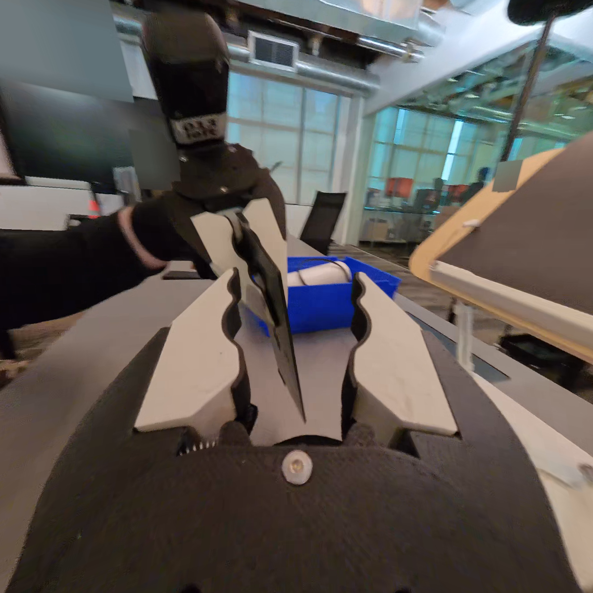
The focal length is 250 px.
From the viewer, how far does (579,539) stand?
199 millimetres

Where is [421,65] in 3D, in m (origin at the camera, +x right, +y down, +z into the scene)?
(1.663, -3.075, 3.304)

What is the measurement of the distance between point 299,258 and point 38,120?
3948 millimetres

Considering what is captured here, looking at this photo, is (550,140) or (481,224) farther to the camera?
(550,140)

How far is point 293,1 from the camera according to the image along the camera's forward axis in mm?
2509

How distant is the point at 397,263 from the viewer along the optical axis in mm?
4138

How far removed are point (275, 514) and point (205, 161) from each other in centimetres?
22.8

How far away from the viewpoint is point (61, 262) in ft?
0.862

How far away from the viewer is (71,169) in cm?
291.4

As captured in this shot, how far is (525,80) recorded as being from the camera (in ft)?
4.247

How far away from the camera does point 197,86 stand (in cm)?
14.6

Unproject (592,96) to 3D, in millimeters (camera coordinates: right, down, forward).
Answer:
(3951, -2673, 3320)

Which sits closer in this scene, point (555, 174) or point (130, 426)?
point (130, 426)

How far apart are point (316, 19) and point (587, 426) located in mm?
4005

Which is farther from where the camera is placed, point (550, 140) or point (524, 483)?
point (550, 140)

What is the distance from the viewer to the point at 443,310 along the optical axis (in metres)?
2.471

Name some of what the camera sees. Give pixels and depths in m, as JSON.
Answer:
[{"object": "blue bin", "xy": [321, 304], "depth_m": 0.459}, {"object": "grey table", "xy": [112, 321], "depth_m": 0.467}]

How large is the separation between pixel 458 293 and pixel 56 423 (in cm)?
45.4
